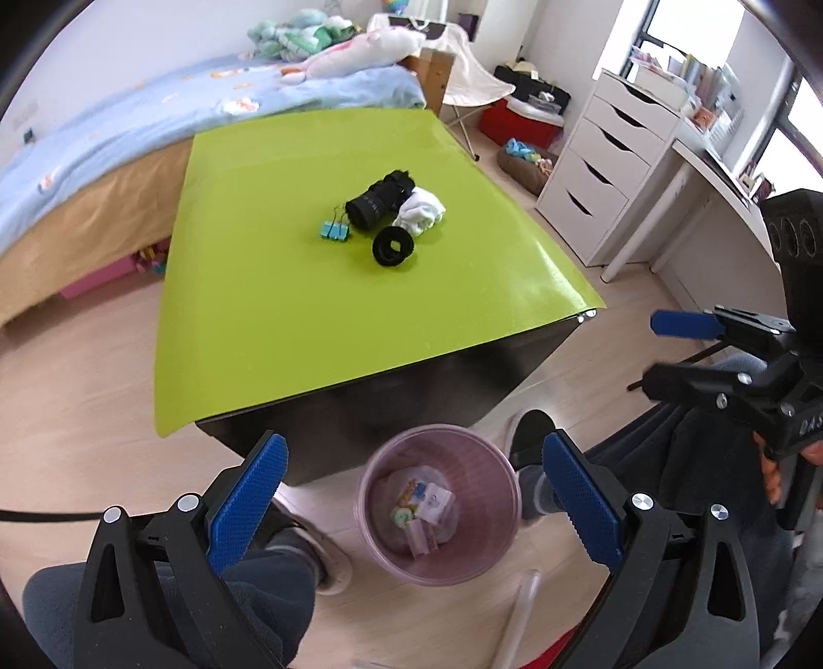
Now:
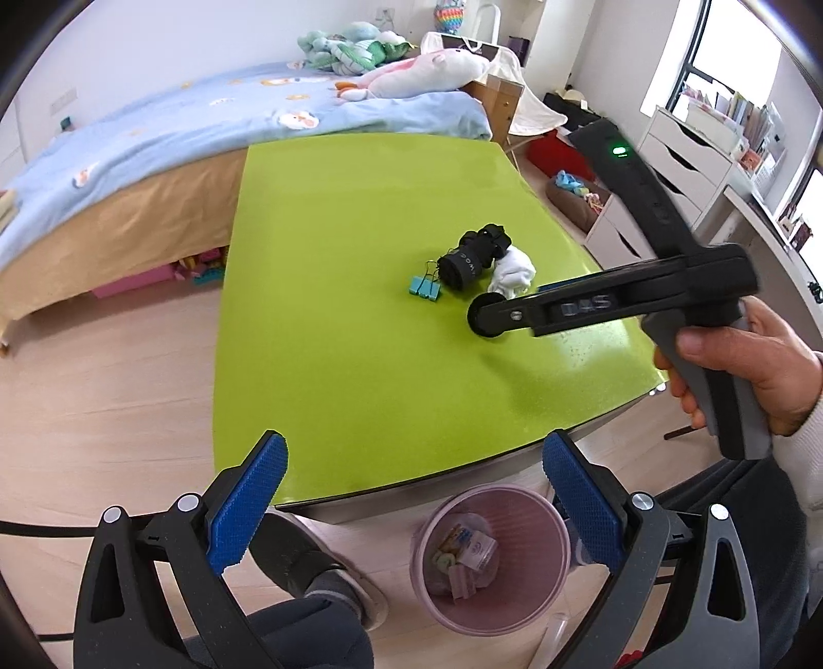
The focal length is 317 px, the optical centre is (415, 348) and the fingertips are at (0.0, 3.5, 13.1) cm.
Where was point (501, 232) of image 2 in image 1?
[405, 176]
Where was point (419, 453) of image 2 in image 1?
[328, 365]
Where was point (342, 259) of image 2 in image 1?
[266, 217]
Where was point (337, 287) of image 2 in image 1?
[259, 240]
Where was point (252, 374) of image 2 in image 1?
[184, 319]
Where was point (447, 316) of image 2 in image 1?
[356, 253]
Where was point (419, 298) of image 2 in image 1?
[330, 241]
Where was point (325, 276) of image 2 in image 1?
[250, 233]
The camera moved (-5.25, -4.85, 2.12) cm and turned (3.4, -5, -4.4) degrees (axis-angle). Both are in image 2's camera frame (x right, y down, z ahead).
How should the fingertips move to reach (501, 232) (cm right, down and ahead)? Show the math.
Same point in image 1: (405, 176)
Lens distortion: too large to triangulate
Depth by eye ≈ 28.1 cm
Right of the camera ≈ 8.2 cm
Down from the camera ≈ -11.0 cm
Offset = (right, down, depth) - fingertips = (8.2, -11.0, 28.1) - (0.0, 3.5, 13.1) = (8.2, -14.5, 15.0) cm
Is that point where the fingertips would close? no
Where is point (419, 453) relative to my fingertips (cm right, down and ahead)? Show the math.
Same point in image 1: (328, 365)
Lens distortion: small
Corrected for the turn = (328, 365) rotated by (-3.4, 5, 4.4) degrees = (355, 378)
Disparity in y = 378 - 453 = -75 px
Pixels from centre = 378 - 348 = 30 px
Depth = (focal length × move down - pixels from centre × move ahead) / disparity = (317 × (-4.85) - 30 × 2.12) / (-75) = (-1537.45 - 63.6) / (-75) = -1601.05 / (-75) = 21.3 cm
Right of the camera ≈ 0.3 cm
Down from the camera ≈ 7.3 cm
Offset = (right, down, depth) - fingertips = (0.3, 7.3, 21.3) - (0.0, 3.5, 13.1) = (0.3, 3.8, 8.2) cm
Is that point where the fingertips would close? no
